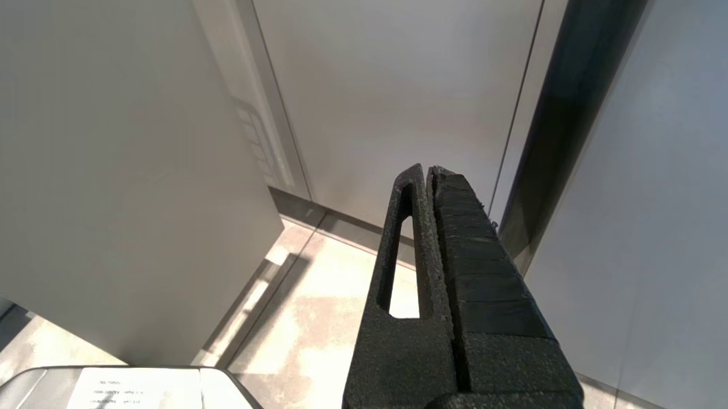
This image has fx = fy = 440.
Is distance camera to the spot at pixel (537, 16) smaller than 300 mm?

No

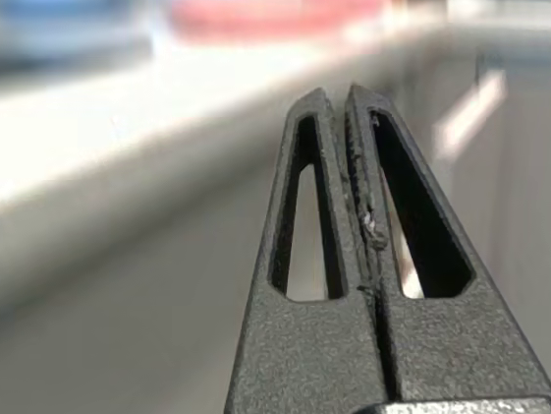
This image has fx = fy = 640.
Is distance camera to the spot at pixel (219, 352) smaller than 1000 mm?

Yes

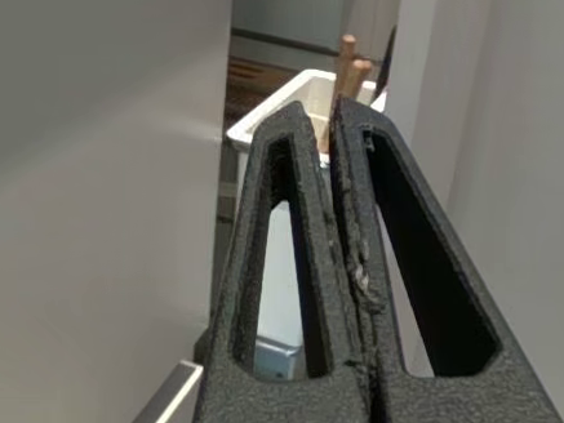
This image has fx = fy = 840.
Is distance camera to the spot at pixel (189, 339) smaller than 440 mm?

No

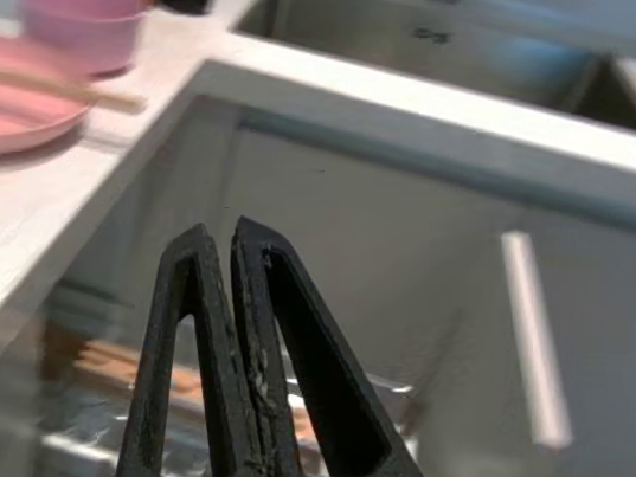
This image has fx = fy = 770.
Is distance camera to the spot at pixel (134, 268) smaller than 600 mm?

No

